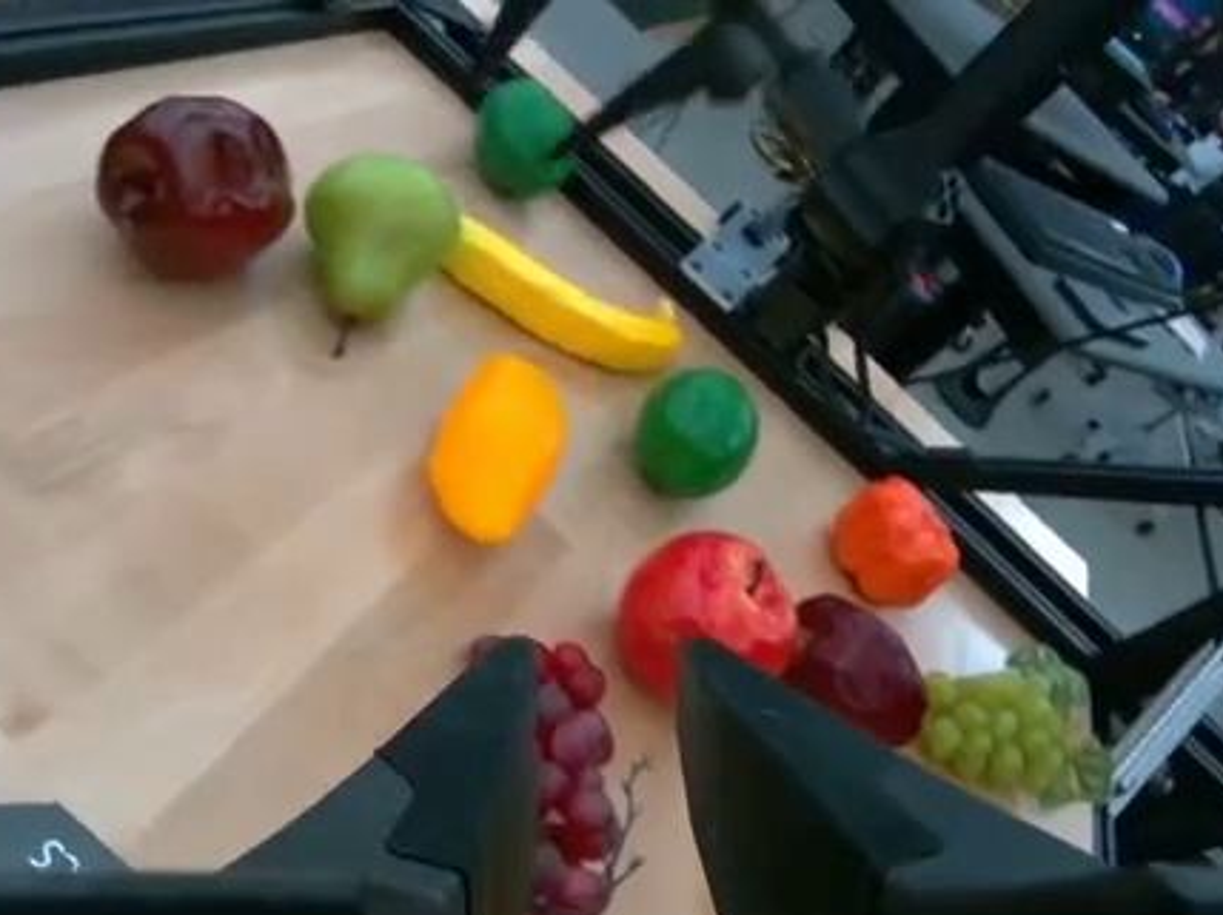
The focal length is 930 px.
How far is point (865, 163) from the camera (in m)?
0.59
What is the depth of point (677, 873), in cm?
38.6
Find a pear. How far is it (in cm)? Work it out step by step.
Location: (380, 200)
Opposite edges: (310, 189), (411, 290)
Apparent size = √((411 - 310)² + (290 - 189)²) = 143 px
True size ≈ 6.8 cm
Depth = focal length × true size / apparent size = 930 × 6.8 / 143 = 44.2 cm
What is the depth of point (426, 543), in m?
0.41
